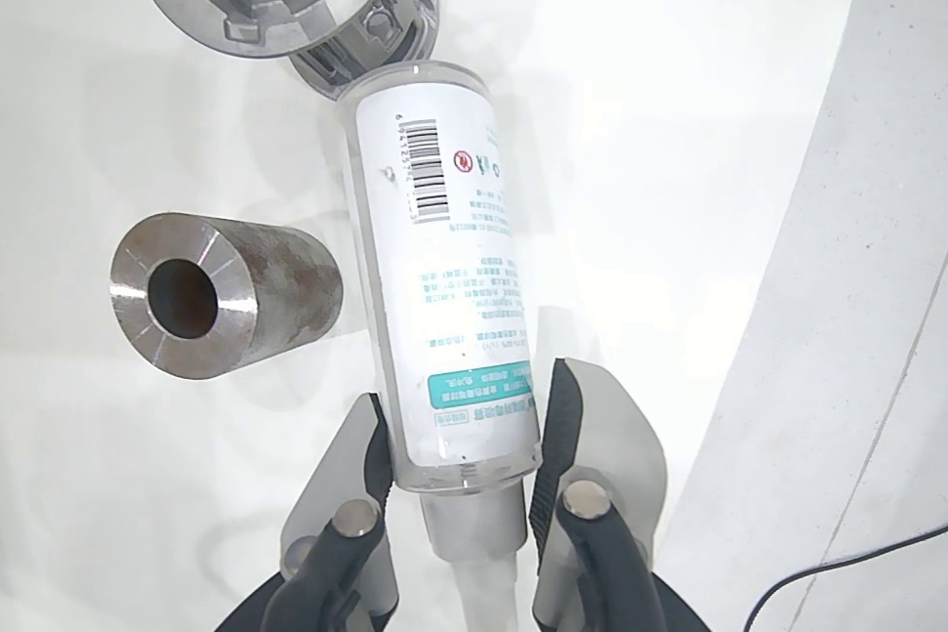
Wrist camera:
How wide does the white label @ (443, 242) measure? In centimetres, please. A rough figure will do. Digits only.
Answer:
3
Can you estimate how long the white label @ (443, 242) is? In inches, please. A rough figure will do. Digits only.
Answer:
3
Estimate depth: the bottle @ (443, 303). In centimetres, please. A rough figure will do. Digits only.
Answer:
10
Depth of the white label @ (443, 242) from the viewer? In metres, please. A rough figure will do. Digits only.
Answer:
0.10
